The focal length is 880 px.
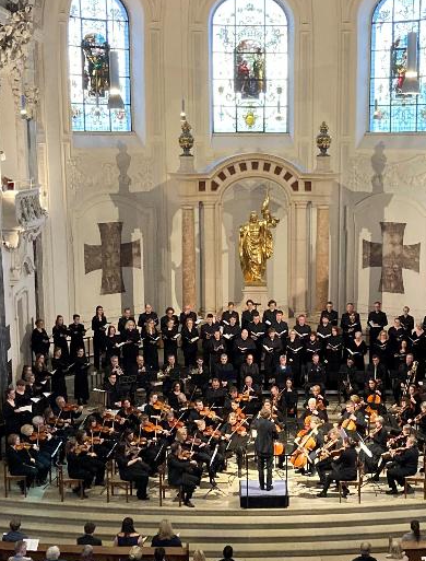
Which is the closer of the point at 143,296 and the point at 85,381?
the point at 85,381

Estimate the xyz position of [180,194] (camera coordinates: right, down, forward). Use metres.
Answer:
(-0.79, -2.13, 21.73)

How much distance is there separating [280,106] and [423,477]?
11618 mm

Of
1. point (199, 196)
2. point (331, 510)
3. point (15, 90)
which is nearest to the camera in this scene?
point (331, 510)

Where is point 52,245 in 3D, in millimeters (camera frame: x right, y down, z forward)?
(-3789, -832, 21032)

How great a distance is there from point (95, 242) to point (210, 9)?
6675 millimetres

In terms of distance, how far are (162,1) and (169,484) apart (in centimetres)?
1311

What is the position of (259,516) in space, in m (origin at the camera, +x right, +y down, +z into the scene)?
(0.72, 3.66, 13.80)

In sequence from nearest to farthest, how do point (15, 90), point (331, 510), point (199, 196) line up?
point (331, 510)
point (15, 90)
point (199, 196)

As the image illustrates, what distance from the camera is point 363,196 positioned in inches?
889

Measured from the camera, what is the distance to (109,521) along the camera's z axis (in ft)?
45.8

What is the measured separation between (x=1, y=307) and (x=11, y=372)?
157 centimetres

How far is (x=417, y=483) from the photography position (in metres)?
14.7

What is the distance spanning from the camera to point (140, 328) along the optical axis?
783 inches

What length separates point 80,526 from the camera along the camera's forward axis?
45.7 ft

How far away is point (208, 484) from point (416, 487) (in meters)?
3.50

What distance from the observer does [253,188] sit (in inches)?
892

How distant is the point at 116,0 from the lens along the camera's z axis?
73.0ft

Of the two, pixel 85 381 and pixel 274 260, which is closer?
pixel 85 381

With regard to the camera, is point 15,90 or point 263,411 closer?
point 263,411

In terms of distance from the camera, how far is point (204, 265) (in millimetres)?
22355

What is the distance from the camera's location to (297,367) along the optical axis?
1828 cm

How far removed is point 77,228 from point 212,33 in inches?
246
